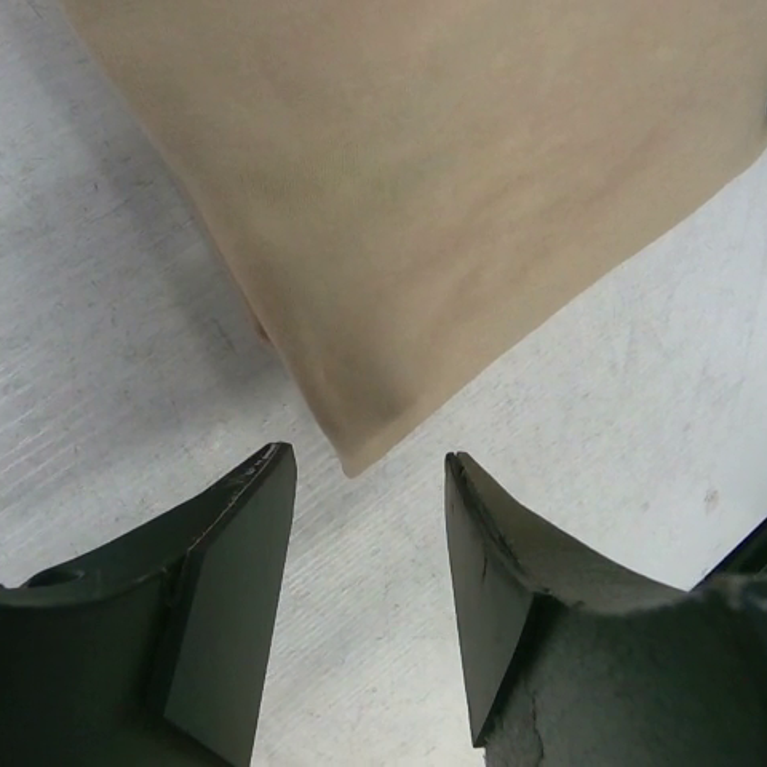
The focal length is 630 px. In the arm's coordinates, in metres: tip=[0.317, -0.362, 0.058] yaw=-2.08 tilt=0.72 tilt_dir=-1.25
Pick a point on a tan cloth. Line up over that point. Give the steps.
Tan cloth: at (411, 174)
Spot straight below the gripper: (304, 407)
Offset right in the image: about 0.033 m
Offset up in the image: about 0.063 m
Image right, in the arm's axes = (cos(yaw), sin(yaw)) = (cos(-2.08), sin(-2.08)) = (-0.487, -0.873)
Image up, in the arm's axes = (-sin(yaw), cos(yaw)) = (0.873, -0.487)
Move = offset right * image right + offset up * image up = 0.033 * (-0.487, -0.873) + 0.063 * (0.873, -0.487) = (0.039, -0.059) m
Goal = tip + move = (0.317, -0.362) + (0.039, -0.059) = (0.356, -0.421) m
Distance to move = sqrt(0.039^2 + (-0.059)^2) = 0.071 m
Lined up already (within 0.02 m)? 0.071 >= 0.02, so no
